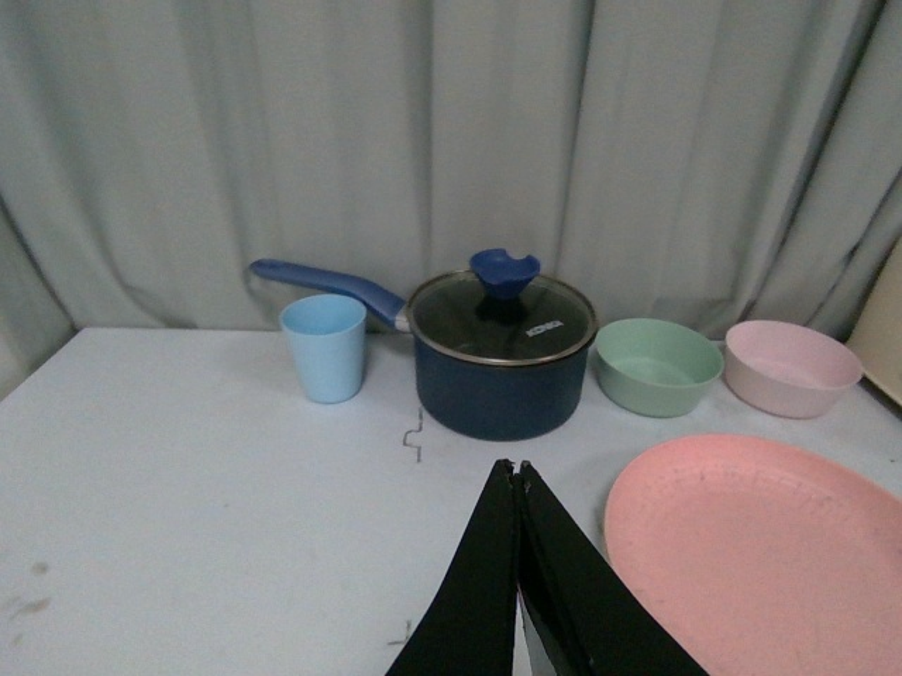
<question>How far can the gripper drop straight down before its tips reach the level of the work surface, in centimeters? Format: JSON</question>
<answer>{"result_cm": 26.3}</answer>
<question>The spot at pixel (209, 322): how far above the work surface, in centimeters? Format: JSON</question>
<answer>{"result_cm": 1.9}</answer>
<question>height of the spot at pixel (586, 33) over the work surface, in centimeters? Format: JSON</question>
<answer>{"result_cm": 30.8}</answer>
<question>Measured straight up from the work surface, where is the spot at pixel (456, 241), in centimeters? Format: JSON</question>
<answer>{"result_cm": 12.7}</answer>
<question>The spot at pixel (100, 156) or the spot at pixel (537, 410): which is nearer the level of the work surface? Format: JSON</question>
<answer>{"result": "spot at pixel (537, 410)"}</answer>
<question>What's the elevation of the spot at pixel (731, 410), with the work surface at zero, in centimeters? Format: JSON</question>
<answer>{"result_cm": 0.0}</answer>
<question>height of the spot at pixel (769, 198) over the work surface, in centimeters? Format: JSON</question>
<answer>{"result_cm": 17.7}</answer>
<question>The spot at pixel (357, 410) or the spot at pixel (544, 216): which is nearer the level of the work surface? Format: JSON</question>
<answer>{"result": "spot at pixel (357, 410)"}</answer>
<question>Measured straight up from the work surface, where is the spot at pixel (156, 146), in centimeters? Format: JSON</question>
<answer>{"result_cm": 21.8}</answer>
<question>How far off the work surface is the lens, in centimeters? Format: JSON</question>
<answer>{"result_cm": 33.5}</answer>
